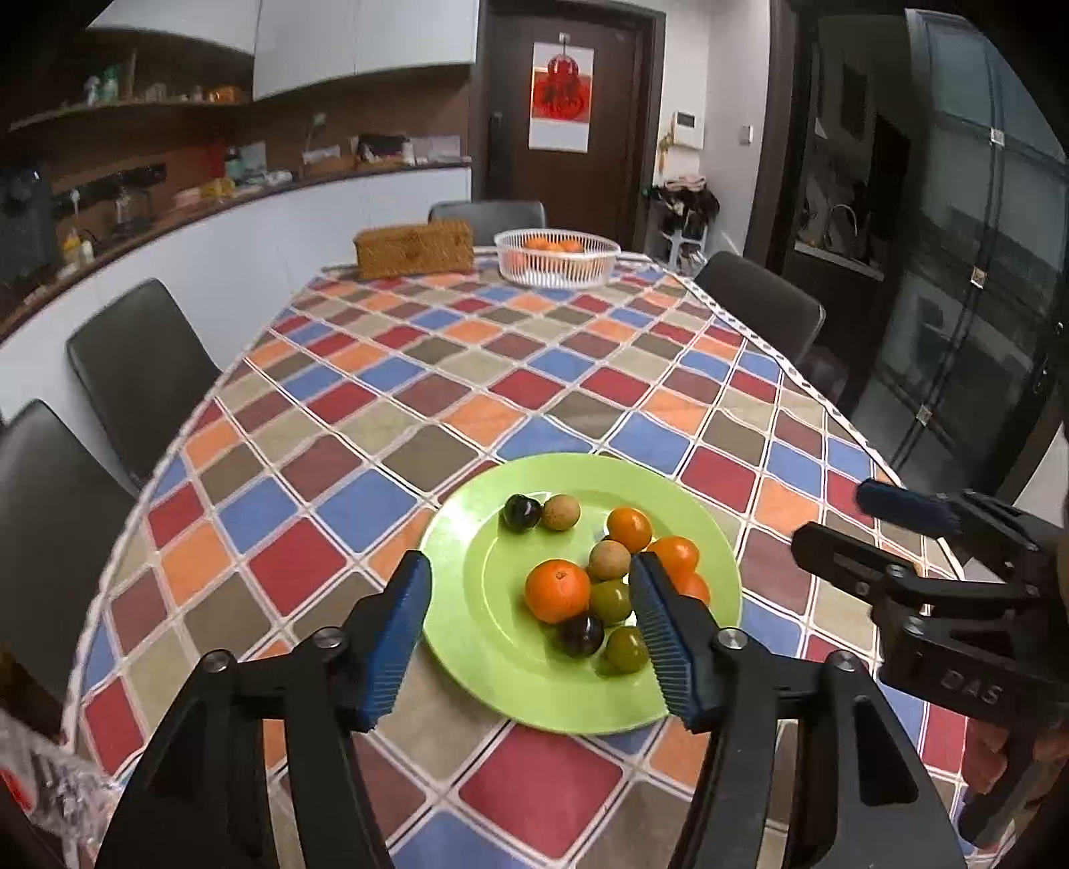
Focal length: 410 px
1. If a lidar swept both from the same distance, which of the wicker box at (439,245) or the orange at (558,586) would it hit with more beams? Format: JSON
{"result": "the wicker box"}
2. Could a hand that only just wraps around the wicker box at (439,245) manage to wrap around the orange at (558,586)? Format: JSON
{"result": "yes"}
